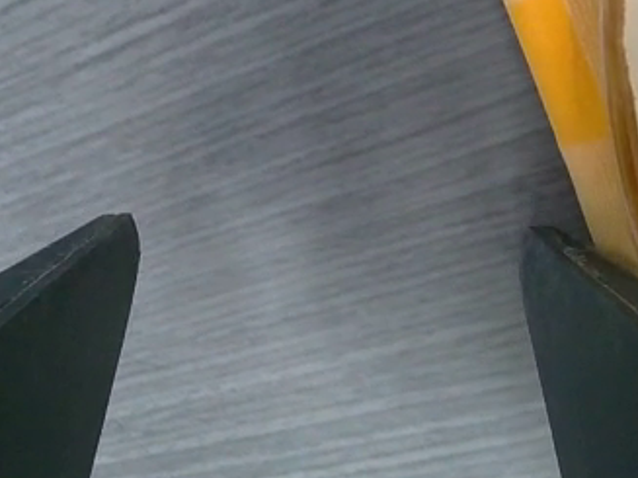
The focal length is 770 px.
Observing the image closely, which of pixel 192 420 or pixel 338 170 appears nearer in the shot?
pixel 338 170

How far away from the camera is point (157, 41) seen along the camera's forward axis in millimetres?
162

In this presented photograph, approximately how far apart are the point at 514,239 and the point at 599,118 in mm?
35

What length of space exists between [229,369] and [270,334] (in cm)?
1.5

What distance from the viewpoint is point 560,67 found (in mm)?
126

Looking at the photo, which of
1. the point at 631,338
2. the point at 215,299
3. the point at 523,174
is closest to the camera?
the point at 631,338

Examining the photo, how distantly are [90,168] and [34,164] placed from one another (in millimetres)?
15

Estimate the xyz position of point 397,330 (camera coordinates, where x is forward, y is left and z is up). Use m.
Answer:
(0.167, -0.017, -0.019)

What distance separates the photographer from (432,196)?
0.509ft

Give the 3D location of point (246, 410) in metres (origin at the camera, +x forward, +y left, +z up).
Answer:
(0.186, 0.017, -0.040)

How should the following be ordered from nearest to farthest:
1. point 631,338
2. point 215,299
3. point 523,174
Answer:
point 631,338 < point 523,174 < point 215,299

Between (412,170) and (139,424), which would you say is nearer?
(412,170)

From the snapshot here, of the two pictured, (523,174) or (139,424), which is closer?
(523,174)

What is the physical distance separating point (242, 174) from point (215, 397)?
0.056 meters

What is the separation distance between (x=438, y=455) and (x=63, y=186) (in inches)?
4.16

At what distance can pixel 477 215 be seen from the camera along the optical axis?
0.154 m

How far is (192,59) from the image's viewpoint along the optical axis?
0.161 metres

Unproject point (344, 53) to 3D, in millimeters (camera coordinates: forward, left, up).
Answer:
(151, -5, 37)

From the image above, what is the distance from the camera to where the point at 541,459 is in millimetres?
167

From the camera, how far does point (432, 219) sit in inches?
6.17

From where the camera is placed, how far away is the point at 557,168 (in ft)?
0.479

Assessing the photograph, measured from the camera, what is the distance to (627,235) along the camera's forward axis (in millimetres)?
132

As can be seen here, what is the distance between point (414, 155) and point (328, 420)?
66mm
